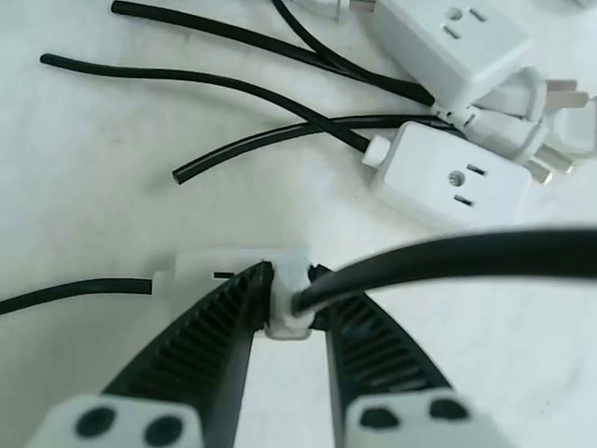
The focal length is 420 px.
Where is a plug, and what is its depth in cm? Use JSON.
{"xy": [436, 176], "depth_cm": 14.0}
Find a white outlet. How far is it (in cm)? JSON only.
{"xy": [461, 47], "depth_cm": 13.1}
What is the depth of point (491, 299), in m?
0.157
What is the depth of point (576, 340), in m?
0.157
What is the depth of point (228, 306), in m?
0.111
